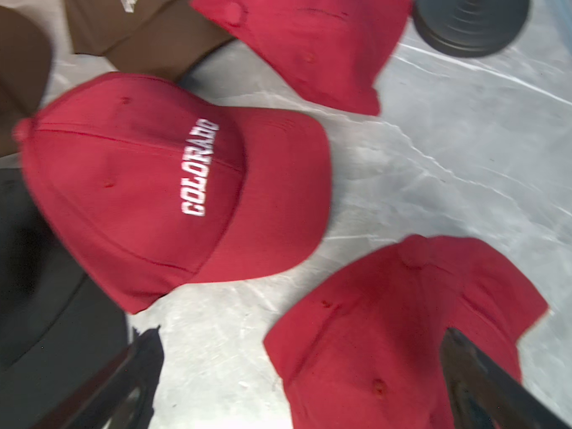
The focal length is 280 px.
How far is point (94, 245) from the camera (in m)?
0.22
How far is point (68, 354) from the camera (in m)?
0.24
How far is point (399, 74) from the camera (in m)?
0.30
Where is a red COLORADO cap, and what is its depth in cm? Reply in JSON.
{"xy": [179, 190], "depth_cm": 21.5}
